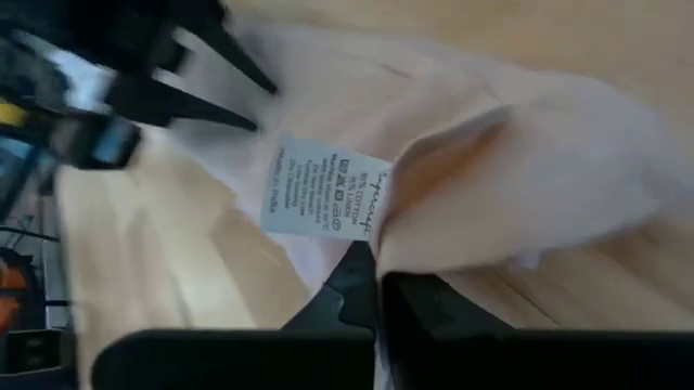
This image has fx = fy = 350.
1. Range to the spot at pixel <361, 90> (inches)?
Depth: 7.6 inches.
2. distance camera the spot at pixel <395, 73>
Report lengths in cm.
Looks like 18.3 centimetres.
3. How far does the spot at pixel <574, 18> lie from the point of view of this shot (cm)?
It's about 13.7 centimetres away.
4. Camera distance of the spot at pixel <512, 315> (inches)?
Its depth is about 4.8 inches.
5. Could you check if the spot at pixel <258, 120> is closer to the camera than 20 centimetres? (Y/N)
N
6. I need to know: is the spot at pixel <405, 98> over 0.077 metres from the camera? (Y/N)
Y
